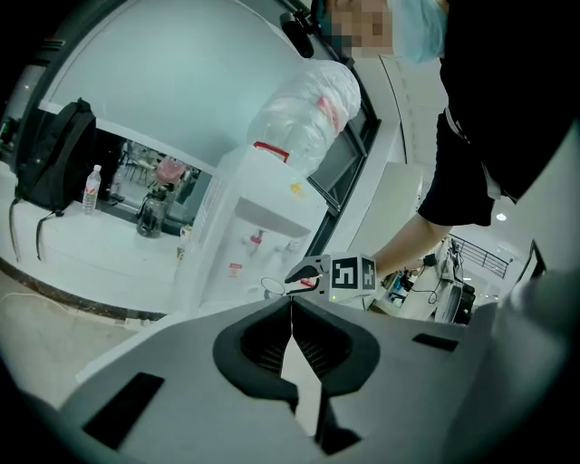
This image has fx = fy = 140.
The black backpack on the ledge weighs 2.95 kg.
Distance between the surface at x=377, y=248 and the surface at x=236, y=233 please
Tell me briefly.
Just about 1460 millimeters.

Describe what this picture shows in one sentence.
A wide-angle view from a gripper shows a white water dispenser with a large clear bottle on top, a person in dark clothes and a face mask reaching in, and a white ledge holding a black backpack and bottles.

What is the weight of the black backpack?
2.95 kg

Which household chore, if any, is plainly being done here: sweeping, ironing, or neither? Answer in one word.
Neither

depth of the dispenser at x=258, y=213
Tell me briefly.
Somewhere near 326 millimeters.

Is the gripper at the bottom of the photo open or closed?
The gripper looks closed, with the tips of its jaws meeting.

